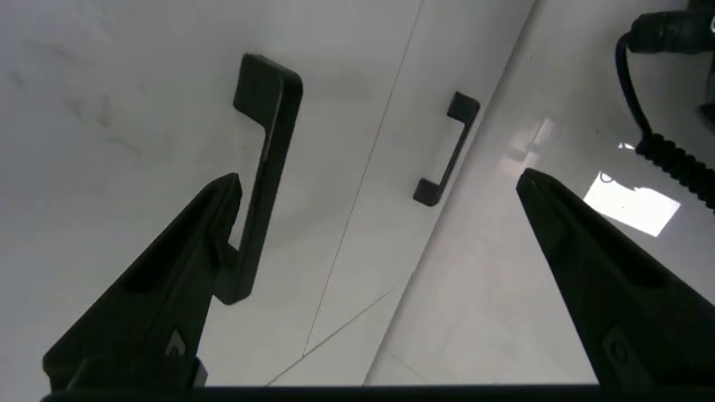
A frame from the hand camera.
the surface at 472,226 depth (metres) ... 0.517
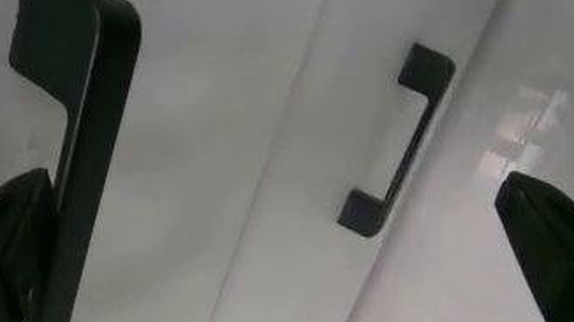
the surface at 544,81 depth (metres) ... 0.451
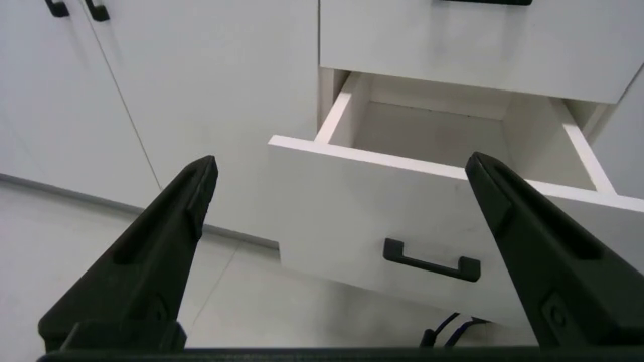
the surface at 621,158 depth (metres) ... 0.435
